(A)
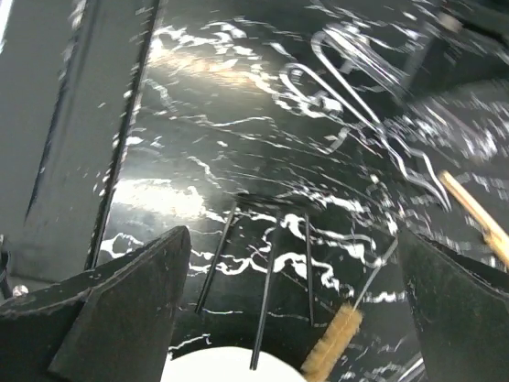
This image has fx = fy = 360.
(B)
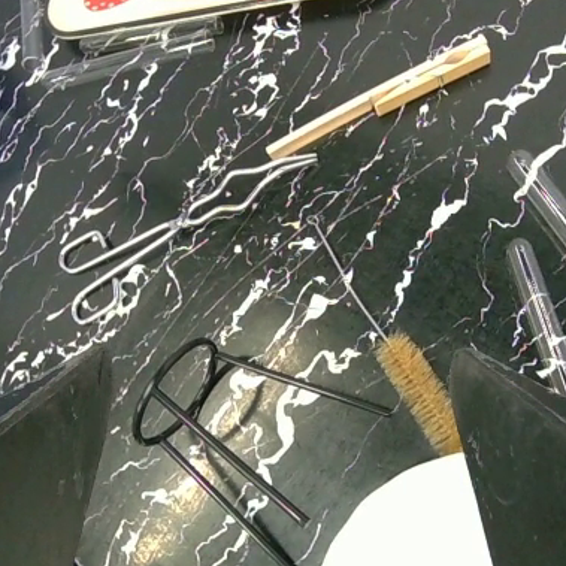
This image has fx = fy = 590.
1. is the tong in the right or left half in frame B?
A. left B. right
A. left
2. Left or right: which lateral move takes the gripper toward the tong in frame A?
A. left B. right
B. right
